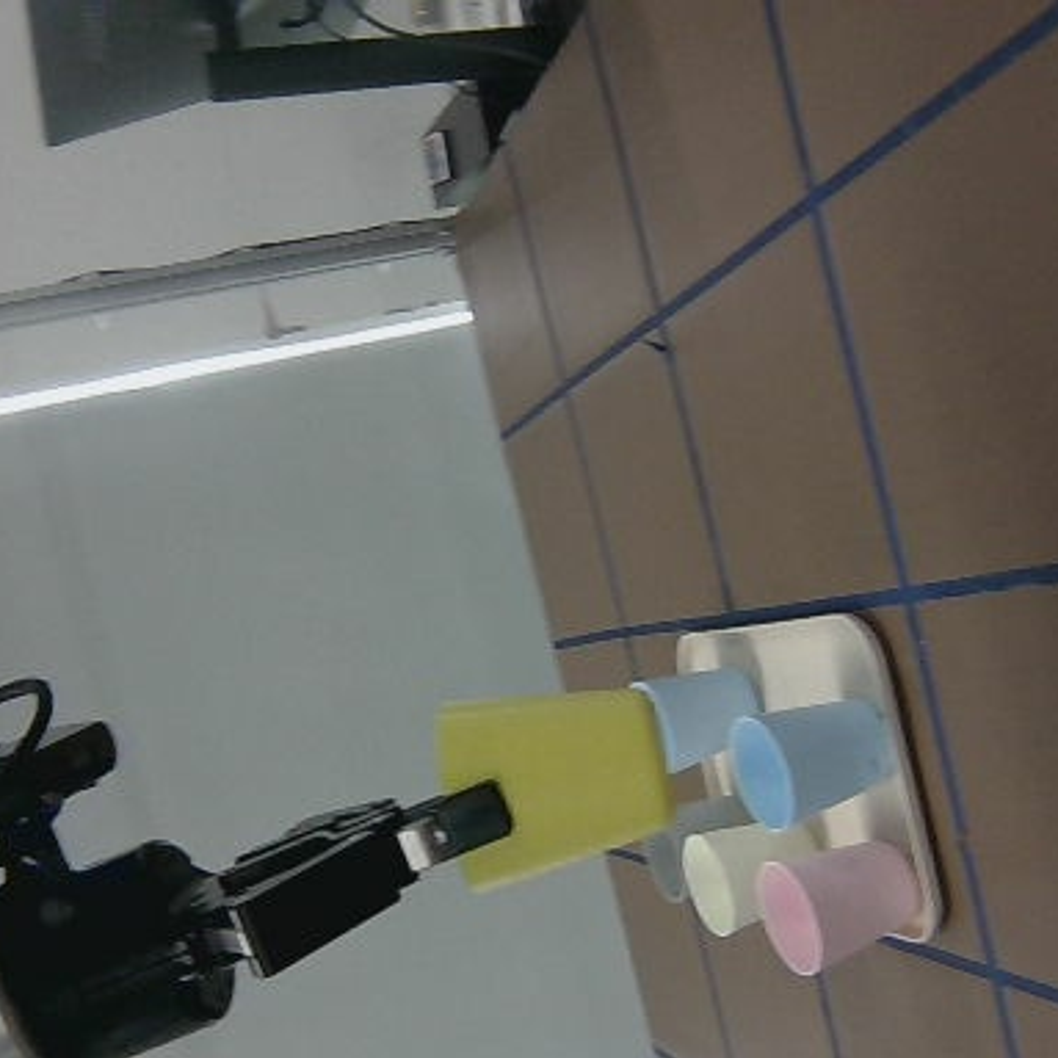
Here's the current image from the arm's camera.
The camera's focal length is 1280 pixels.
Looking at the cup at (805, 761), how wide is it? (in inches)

2.4 in or so.

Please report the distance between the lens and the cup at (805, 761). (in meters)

Its depth is about 0.786 m.

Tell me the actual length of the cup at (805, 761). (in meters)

I'd guess 0.102 m.

